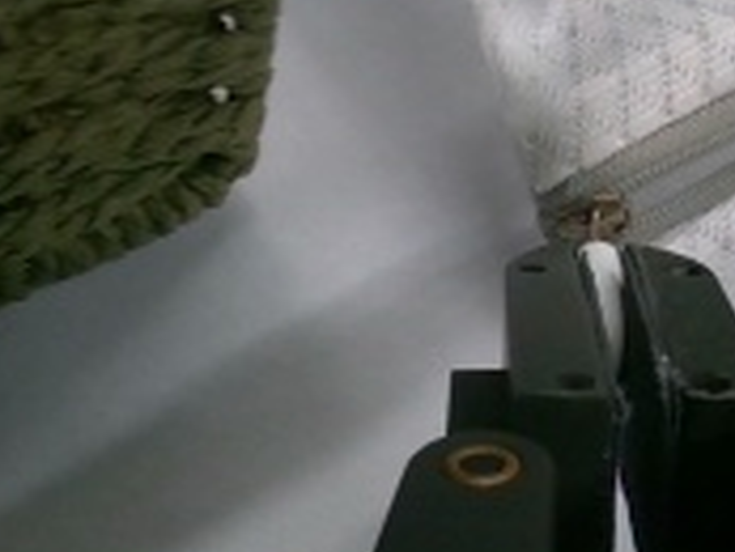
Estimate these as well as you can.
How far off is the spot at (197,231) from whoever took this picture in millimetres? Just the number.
130

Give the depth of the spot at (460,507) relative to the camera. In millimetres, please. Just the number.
68

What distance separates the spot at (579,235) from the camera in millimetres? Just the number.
126

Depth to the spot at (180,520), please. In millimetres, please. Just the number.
109

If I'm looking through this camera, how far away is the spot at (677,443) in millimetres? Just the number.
74

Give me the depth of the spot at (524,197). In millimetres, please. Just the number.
140

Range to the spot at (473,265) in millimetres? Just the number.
135

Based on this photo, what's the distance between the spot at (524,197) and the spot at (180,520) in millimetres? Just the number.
68

